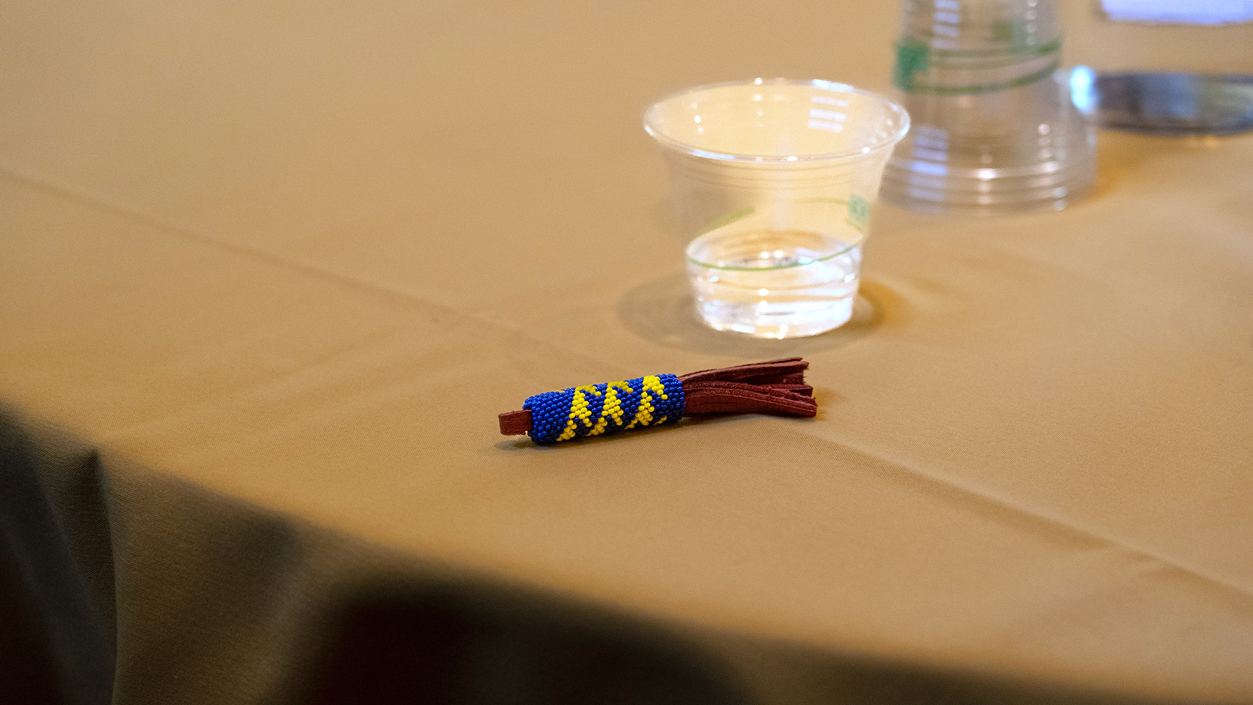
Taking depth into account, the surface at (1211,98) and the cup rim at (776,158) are 325 millimeters apart.
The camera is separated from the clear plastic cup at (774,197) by 612 millimeters.
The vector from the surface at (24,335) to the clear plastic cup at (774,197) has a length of 274 millimeters.
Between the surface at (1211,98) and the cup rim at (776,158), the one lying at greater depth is the surface at (1211,98).
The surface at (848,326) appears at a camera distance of 642 millimeters.
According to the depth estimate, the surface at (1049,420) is 574 millimeters from the camera.
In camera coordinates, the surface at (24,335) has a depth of 643 millimeters.
